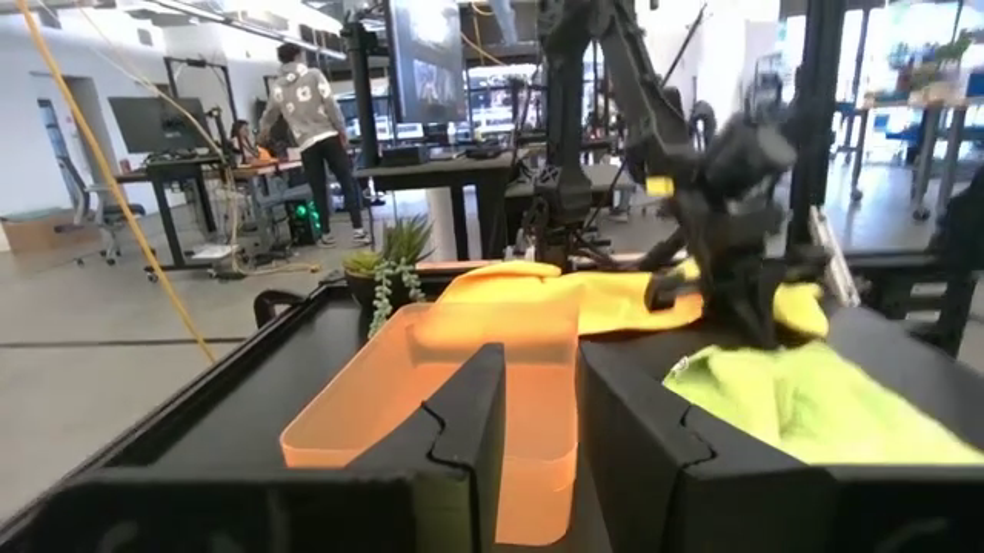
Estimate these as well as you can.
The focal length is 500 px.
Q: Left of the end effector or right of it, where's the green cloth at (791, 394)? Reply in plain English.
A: For alignment with the green cloth at (791, 394), the direction of travel is right.
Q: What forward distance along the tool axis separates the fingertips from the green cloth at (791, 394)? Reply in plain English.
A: Only counting the approach direction, the green cloth at (791, 394) is forward of the fingertip plane by 26.6 cm.
